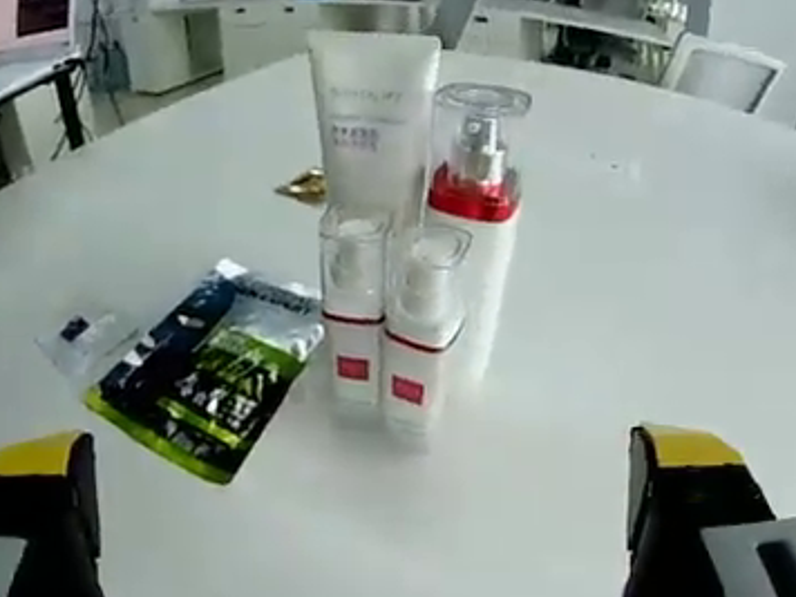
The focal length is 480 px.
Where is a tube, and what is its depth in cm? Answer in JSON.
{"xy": [376, 81], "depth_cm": 19.7}
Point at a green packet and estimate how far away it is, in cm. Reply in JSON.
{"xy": [202, 383], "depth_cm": 26.1}
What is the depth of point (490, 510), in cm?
19.3
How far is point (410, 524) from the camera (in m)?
0.190
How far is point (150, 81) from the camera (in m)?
3.400
